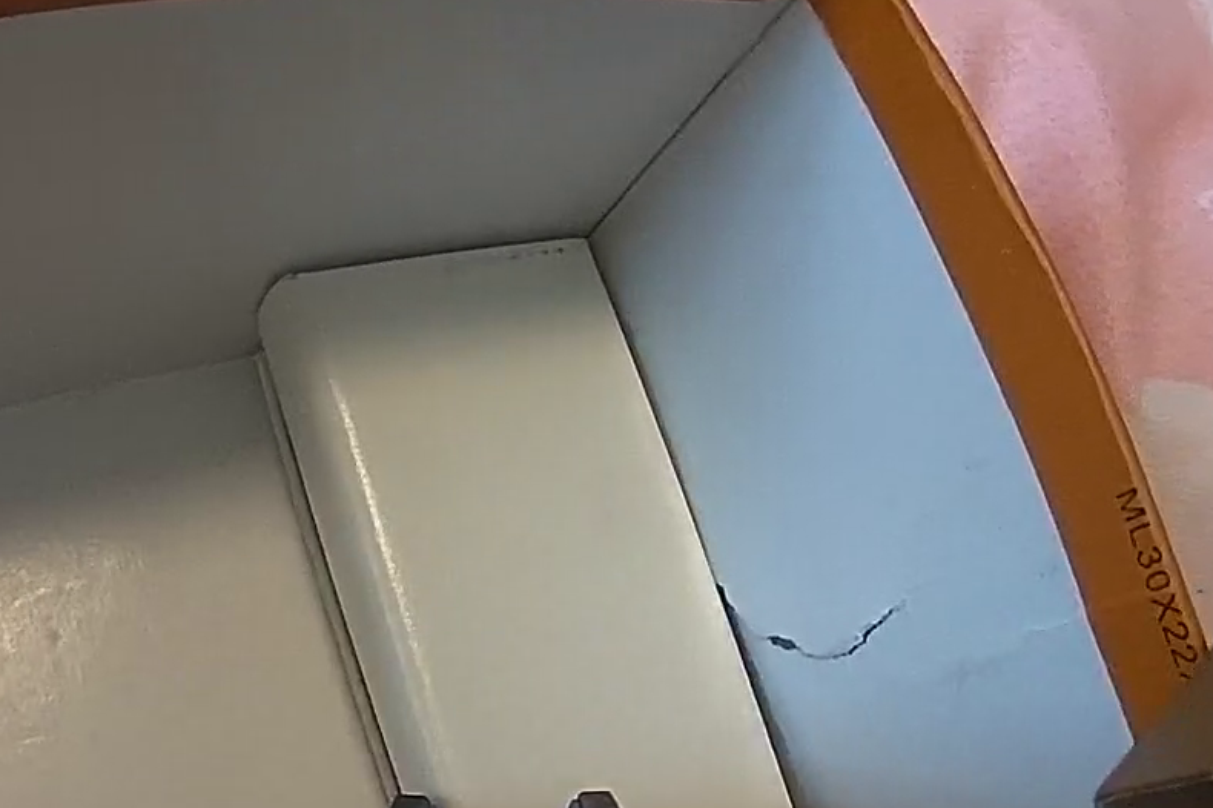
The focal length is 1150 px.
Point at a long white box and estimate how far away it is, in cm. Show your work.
Pixel: (507, 572)
Edge pixels: (383, 738), (732, 631)
Apparent span = sqrt((732 - 383)^2 + (738 - 631)^2) = 365 px
Real span ≈ 6.3 cm
Distance from the camera = focal length * real span / apparent span = 1150 * 6.3 / 365 = 19.8 cm
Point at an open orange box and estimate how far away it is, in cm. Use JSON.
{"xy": [949, 140], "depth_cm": 13.7}
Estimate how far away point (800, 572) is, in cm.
18.3
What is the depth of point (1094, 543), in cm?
13.3
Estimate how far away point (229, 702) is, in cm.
18.8
